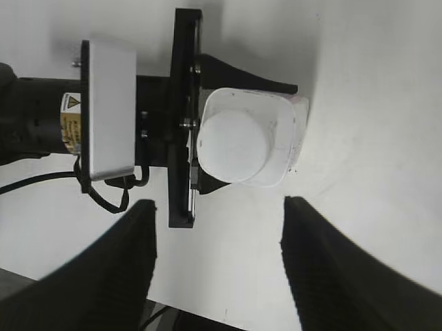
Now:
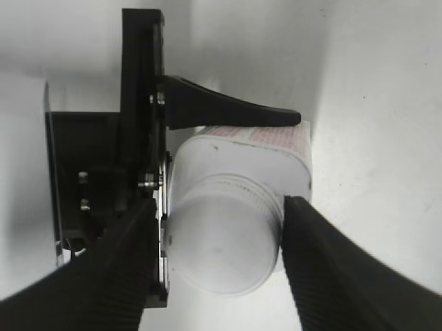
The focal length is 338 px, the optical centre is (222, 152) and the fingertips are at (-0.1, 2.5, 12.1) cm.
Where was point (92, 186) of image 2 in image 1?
[150, 120]
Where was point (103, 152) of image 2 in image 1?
[159, 100]
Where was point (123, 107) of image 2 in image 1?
[172, 74]
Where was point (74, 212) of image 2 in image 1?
[138, 138]
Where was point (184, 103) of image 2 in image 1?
[214, 70]
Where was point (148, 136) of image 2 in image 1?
[187, 97]
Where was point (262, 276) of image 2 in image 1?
[257, 167]
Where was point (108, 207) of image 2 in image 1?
[160, 137]
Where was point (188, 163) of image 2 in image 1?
[214, 104]
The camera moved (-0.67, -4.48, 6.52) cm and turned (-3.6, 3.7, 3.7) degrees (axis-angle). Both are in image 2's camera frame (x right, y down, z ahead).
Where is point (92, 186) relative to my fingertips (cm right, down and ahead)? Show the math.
Same point in image 1: (150, 120)
Lens distortion: small
With the camera's turn undone = (150, 120) rotated by (3.6, -3.7, -3.7) degrees = (124, 103)
Disparity in y = 103 − 186 = -83 px
Pixels from centre = 103 − 152 = -49 px
Depth = (focal length × move down − pixels from centre × move ahead) ÷ disparity = (338 × (-4.48) − (-49) × 6.52) ÷ (-83) = (-1514.24 − (-319.48)) ÷ (-83) = -1194.76 ÷ (-83) = 14.4 cm
Right of the camera = (x − centre x) × depth ÷ focal length = (92 − 222) × 14.4 ÷ 338 = -5.5 cm
Down from the camera = (y − centre y) × depth ÷ focal length = (186 − 152) × 14.4 ÷ 338 = 1.4 cm
Offset = (right, down, depth) − fingertips = (-5.5, 1.4, 14.4) − (-0.1, 2.5, 12.1) = (-5.4, -1.1, 2.3) cm
Between the fingers? no
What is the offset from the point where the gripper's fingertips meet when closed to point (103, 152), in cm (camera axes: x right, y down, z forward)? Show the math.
Same point in image 1: (159, 100)
Lens distortion: small
With the camera's turn undone = (159, 100) rotated by (3.6, -3.7, -3.7) degrees = (131, 82)
Disparity in y = 82 − 152 = -70 px
Pixels from centre = 82 − 152 = -70 px
Depth = (focal length × move down − pixels from centre × move ahead) ÷ disparity = (338 × (-4.48) − (-70) × 6.52) ÷ (-70) = (-1514.24 − (-456.4)) ÷ (-70) = -1057.84 ÷ (-70) = 15.1 cm
Right of the camera = (x − centre x) × depth ÷ focal length = (103 − 222) × 15.1 ÷ 338 = -5.3 cm
Down from the camera = (y − centre y) × depth ÷ focal length = (152 − 152) × 15.1 ÷ 338 = 0.0 cm
Offset = (right, down, depth) − fingertips = (-5.3, 0.0, 15.1) − (-0.1, 2.5, 12.1) = (-5.2, -2.5, 3.0) cm
Between the fingers? no
